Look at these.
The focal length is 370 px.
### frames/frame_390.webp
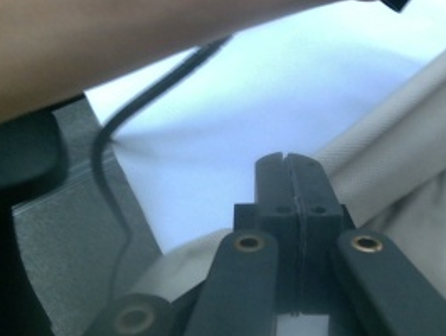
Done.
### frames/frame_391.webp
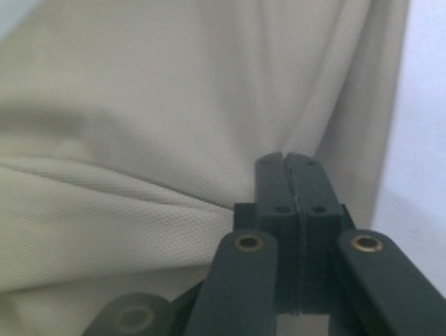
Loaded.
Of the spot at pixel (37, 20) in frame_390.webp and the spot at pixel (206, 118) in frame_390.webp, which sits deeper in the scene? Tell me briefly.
I think the spot at pixel (206, 118) in frame_390.webp.
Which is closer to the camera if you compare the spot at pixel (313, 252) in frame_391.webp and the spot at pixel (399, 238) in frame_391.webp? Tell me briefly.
The spot at pixel (313, 252) in frame_391.webp sits closer.
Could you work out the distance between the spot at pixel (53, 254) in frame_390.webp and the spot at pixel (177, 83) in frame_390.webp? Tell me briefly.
roughly 94.9 cm
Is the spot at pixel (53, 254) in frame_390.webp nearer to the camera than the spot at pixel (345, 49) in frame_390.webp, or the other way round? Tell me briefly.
That's the spot at pixel (345, 49) in frame_390.webp.
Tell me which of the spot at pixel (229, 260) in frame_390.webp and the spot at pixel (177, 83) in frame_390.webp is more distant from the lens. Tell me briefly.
The spot at pixel (177, 83) in frame_390.webp sits farther back.
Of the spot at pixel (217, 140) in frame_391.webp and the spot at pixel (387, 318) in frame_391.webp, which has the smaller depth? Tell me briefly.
It looks like the spot at pixel (387, 318) in frame_391.webp is nearer.
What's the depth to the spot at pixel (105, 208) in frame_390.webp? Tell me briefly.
The depth is 120.3 cm.
